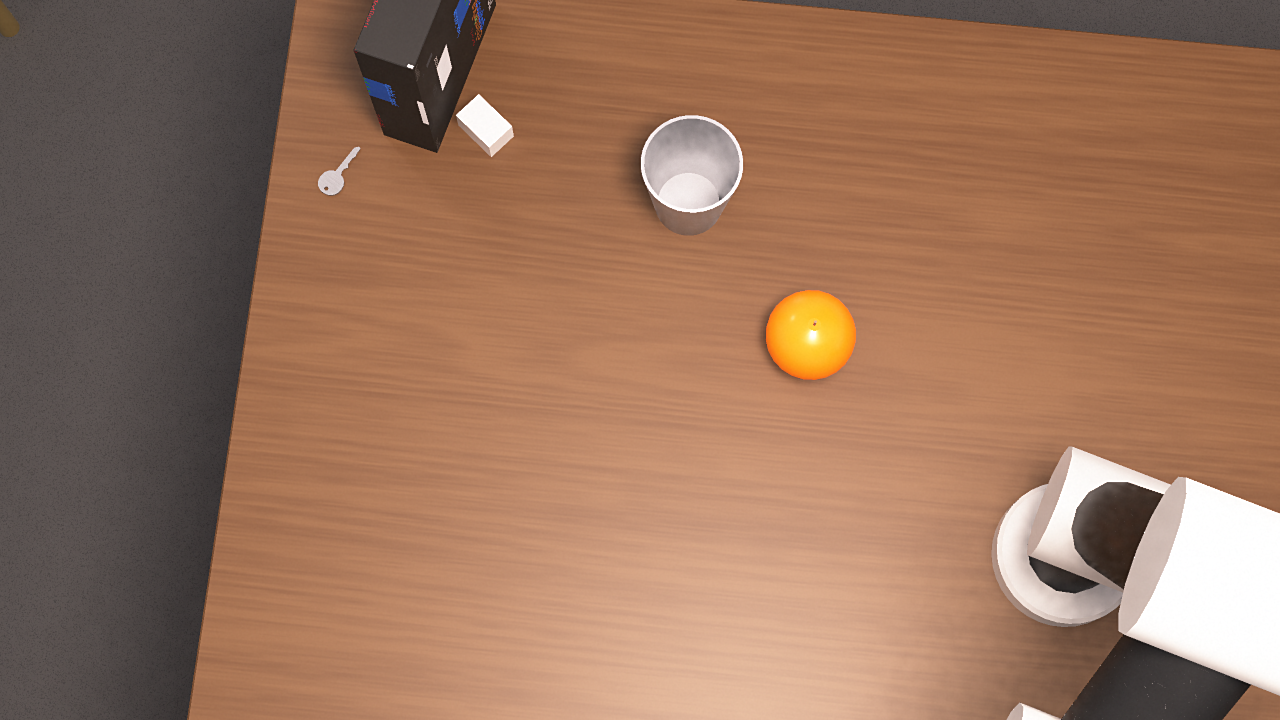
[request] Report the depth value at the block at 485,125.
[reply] 1.8m
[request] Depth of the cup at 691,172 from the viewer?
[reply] 1.9m
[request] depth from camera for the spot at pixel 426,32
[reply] 1.7m
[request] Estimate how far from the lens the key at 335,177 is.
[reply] 1.9m
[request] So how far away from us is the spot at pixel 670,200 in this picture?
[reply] 1.9m
